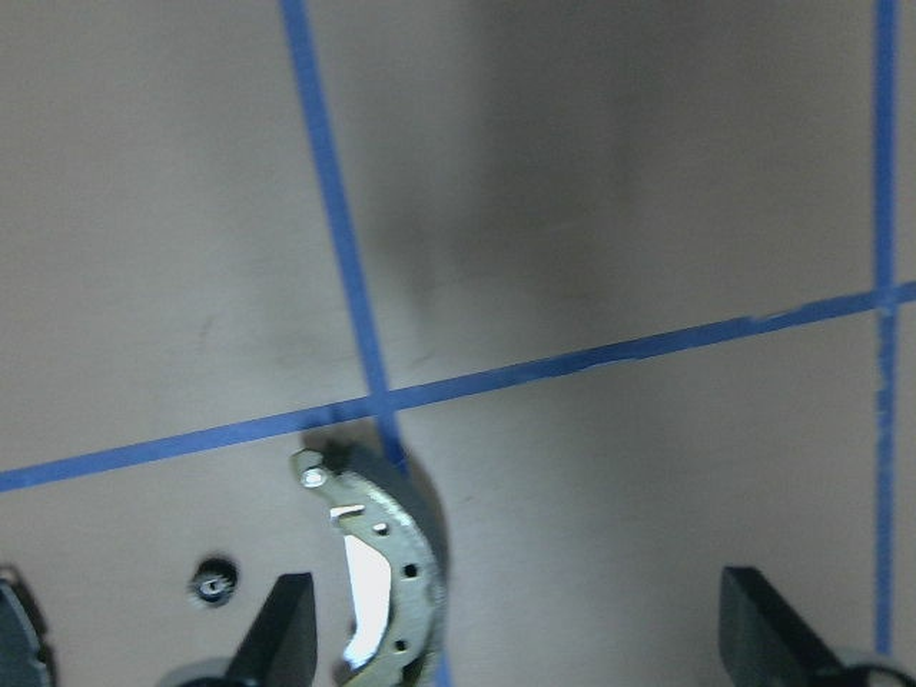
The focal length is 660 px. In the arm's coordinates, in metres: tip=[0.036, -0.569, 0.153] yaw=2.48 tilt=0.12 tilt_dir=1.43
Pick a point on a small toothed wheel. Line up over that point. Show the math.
Small toothed wheel: at (211, 587)
Where the gripper would land: (469, 395)
Offset right in the image ≈ -0.130 m
Offset up in the image ≈ -0.094 m
Image right, in the arm's axes = (cos(yaw), sin(yaw)) = (cos(2.48), sin(2.48)) = (-0.789, 0.614)
Image up, in the arm's axes = (-sin(yaw), cos(yaw)) = (-0.614, -0.789)
Move = offset right · image right + offset up · image up = -0.130 · (-0.789, 0.614) + (-0.094) · (-0.614, -0.789) = (0.160, -0.006) m
Target = tip + move = (0.036, -0.569) + (0.160, -0.006) = (0.196, -0.575) m
Distance to move = √(0.160² + (-0.006)²) = 0.160 m
Lined up already (within 0.02 m)? 0.160 ≥ 0.02, so no
